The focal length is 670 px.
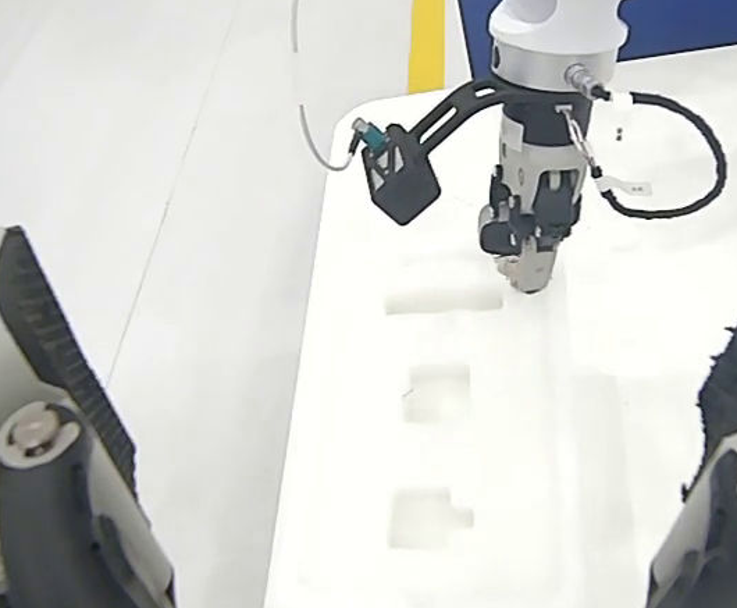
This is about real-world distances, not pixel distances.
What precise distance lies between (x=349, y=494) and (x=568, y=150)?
0.270 metres

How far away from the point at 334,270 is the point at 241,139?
129.3cm

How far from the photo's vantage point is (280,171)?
166.1cm

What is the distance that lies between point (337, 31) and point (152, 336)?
42.80 inches

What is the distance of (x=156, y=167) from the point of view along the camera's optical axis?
179.4 cm

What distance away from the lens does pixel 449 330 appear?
525 mm

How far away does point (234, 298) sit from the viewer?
1459 millimetres

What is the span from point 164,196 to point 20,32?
53.68 inches

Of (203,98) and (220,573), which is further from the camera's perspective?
(203,98)

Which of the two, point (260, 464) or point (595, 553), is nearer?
point (595, 553)

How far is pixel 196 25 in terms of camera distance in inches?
86.18

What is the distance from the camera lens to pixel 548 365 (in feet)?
1.571

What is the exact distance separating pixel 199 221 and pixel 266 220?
7.00 inches

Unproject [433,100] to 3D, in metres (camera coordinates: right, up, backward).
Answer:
(0.074, 0.233, -0.748)

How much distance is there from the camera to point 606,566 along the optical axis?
426mm

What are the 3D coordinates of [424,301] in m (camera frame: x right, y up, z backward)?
(0.046, 0.002, -0.549)

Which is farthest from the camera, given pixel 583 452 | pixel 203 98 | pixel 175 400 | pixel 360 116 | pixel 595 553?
pixel 203 98

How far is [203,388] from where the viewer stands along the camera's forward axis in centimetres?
134.4

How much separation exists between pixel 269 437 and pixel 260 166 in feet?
2.455

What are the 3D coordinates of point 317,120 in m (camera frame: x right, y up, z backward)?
(-0.135, 0.486, -1.747)

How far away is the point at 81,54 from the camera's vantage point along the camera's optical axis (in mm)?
2277

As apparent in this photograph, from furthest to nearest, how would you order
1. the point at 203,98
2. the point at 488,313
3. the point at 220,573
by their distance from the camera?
the point at 203,98 > the point at 220,573 > the point at 488,313
